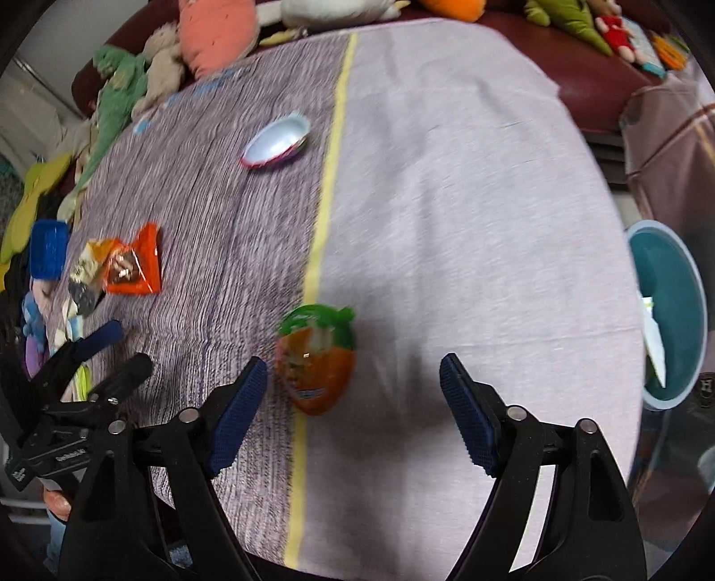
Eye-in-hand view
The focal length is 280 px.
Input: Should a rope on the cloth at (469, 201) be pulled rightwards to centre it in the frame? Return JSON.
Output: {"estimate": "no"}
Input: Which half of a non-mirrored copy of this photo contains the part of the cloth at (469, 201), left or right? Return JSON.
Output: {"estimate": "right"}
